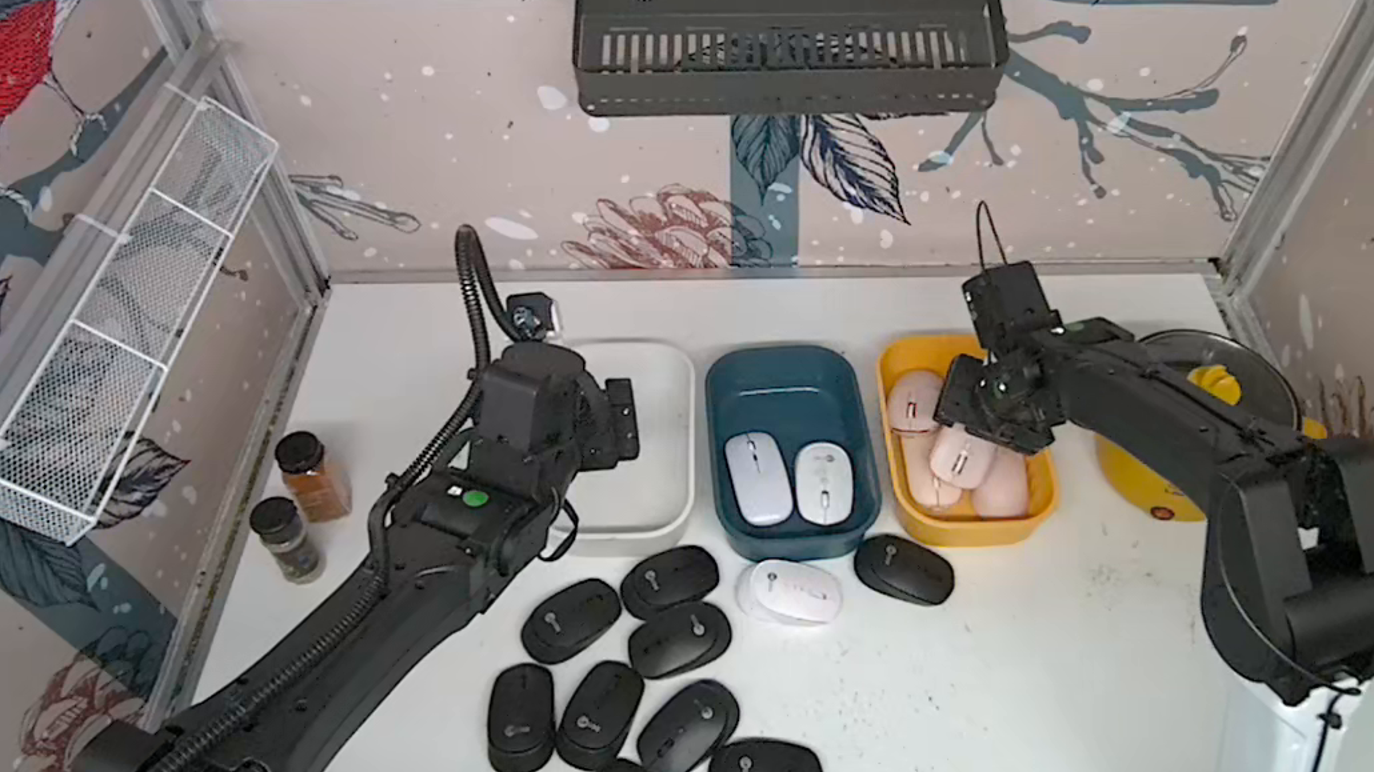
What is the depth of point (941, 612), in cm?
94.0
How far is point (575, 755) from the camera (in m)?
0.842
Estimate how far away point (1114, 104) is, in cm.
110.4
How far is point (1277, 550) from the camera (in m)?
0.534
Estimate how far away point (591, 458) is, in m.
0.770
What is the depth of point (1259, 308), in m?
1.260
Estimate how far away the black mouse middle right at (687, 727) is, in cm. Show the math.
Real size ≈ 9.6 cm
Edges: (647, 767), (727, 687)
Size in the image = √((727 − 647)² + (767 − 687)²) = 113 px
Focal length ≈ 970 px
Distance from the camera = focal length × real size / size in the image = 970 × 9.6 / 113 = 82.4 cm
